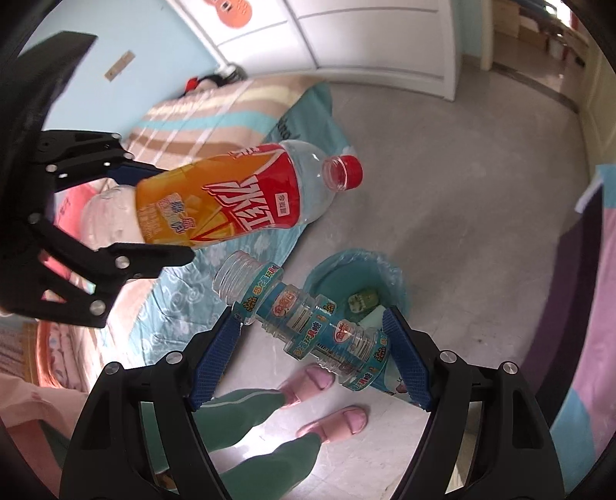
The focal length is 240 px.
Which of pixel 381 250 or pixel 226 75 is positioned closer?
pixel 381 250

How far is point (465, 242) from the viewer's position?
0.603 meters

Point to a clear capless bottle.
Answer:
(308, 319)

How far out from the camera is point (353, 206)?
0.784 m

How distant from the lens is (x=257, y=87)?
54.2 cm

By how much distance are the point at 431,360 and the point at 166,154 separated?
33.68 inches

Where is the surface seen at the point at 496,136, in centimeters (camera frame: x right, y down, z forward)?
(78.4, -48.8, 67.0)

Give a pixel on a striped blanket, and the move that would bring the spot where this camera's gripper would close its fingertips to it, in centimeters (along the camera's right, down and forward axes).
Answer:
(216, 115), offset (-29.1, -45.1, 45.4)

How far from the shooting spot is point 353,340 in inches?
3.98

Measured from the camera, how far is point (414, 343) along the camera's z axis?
8.5 cm

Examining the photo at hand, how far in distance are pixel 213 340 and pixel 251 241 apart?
0.523m

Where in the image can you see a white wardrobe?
[366, 34]

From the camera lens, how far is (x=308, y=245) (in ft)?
2.585

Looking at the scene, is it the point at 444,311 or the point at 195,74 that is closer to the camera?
the point at 444,311

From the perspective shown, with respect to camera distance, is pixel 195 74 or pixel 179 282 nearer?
pixel 179 282

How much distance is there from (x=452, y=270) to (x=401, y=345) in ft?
2.044

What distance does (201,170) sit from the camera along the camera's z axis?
5.32 inches

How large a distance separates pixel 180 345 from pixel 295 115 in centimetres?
67.1

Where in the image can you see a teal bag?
[389,277]

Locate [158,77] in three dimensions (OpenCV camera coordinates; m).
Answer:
(-1.090, -1.238, 1.043)

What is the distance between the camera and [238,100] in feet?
1.821
